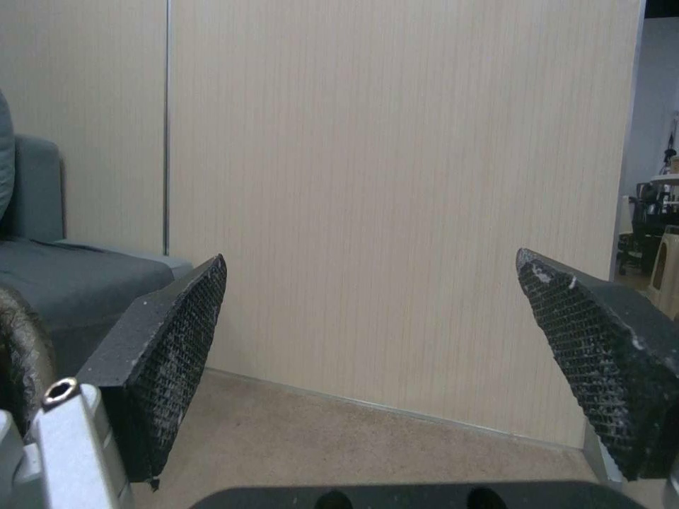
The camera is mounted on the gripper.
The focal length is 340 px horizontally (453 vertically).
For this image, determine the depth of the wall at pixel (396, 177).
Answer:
about 903 millimetres
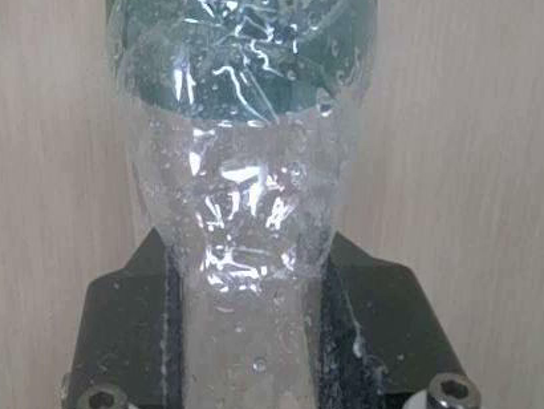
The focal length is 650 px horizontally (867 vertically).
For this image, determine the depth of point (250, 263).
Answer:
about 115 millimetres
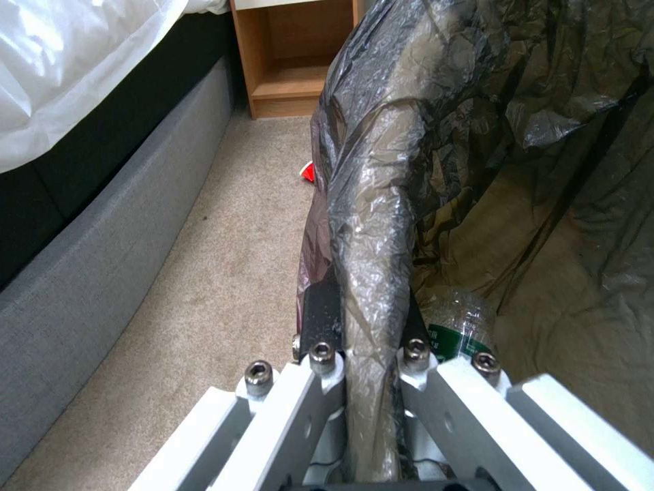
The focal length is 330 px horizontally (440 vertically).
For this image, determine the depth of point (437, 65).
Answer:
about 124 millimetres
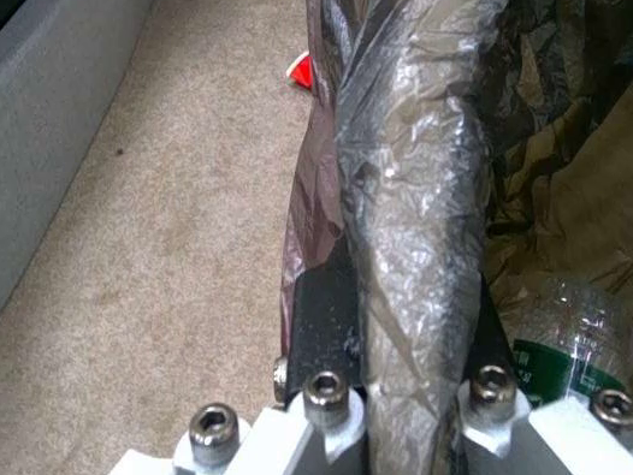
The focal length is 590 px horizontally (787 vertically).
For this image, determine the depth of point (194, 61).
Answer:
about 926 millimetres
